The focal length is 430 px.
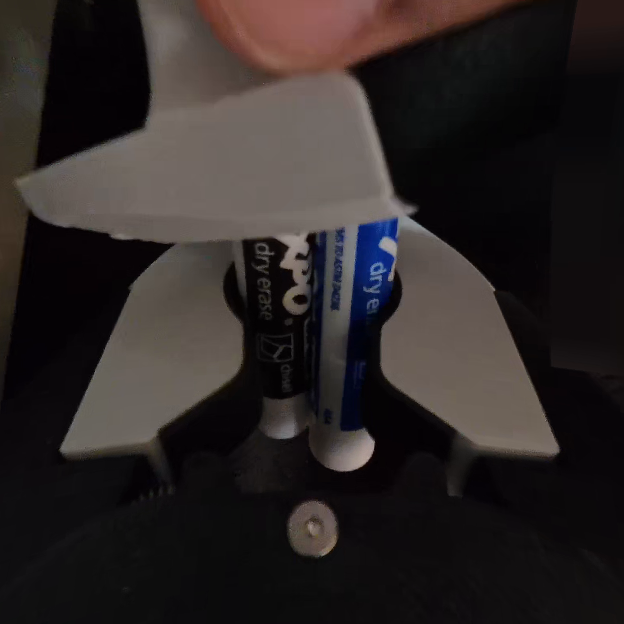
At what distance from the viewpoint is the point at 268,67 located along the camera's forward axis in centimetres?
3.8

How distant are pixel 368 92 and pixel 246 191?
1.7cm

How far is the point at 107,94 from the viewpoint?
0.161 metres

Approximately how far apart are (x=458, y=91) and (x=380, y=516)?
48 mm

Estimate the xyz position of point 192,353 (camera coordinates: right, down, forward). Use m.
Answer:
(-0.022, 0.006, 0.080)

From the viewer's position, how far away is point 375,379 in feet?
0.251

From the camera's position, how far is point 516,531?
0.055m

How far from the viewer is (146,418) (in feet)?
0.232

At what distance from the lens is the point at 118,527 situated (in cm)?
5.6

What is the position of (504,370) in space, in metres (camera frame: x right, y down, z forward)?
(0.034, 0.009, 0.077)

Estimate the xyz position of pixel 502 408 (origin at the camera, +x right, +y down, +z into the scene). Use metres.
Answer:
(0.031, 0.014, 0.072)

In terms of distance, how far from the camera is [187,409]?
71 millimetres

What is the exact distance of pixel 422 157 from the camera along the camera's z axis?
3.7 cm

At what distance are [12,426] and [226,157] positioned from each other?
0.056m

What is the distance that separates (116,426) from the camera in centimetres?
7.0
